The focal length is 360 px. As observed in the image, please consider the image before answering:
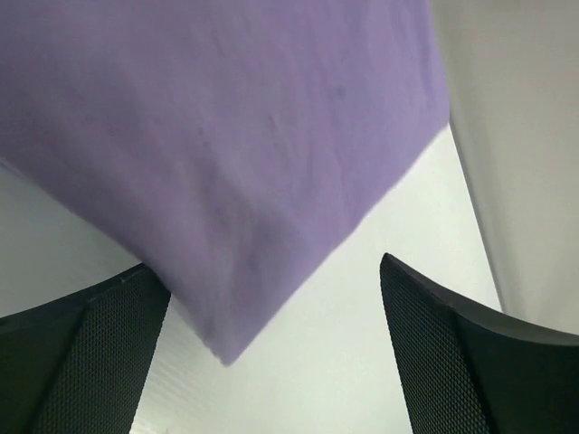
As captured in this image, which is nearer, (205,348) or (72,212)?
(72,212)

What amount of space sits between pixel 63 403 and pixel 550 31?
36.2 centimetres

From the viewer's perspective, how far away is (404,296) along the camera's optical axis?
4.76 inches

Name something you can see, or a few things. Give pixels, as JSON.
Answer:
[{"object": "shirt", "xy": [225, 136]}]

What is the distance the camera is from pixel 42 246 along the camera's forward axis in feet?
0.52

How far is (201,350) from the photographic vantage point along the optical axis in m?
0.23

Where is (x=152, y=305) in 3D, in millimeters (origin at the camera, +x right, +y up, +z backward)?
(-50, -31, -129)

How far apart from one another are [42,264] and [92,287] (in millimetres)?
79

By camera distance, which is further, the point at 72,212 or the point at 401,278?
the point at 72,212

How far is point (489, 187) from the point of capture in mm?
442

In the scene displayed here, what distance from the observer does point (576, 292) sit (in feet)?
1.63

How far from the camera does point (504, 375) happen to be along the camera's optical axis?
2.54 inches

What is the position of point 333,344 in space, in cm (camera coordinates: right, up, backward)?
(3.9, -11.0, -31.4)

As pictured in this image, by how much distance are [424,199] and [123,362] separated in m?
0.32

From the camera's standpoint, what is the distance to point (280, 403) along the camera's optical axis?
285mm

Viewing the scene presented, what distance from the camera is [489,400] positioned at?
69mm

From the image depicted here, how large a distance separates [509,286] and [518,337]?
25.04 inches

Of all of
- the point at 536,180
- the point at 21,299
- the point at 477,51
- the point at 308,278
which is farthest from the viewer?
the point at 536,180
